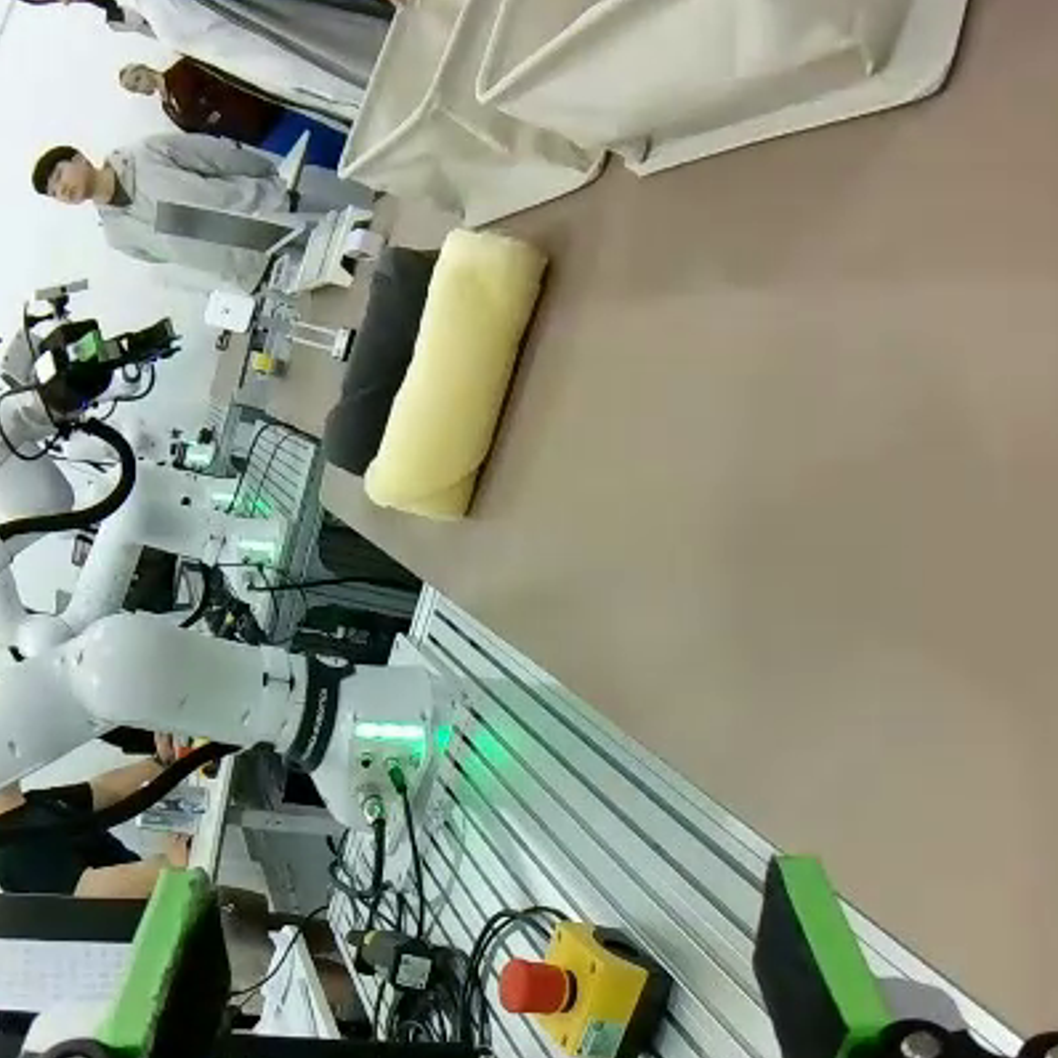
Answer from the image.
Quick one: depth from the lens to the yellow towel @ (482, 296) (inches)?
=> 25.3 in
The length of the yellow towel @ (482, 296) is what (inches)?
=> 8.2 in
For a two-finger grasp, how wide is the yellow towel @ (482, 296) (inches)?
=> 2.7 in
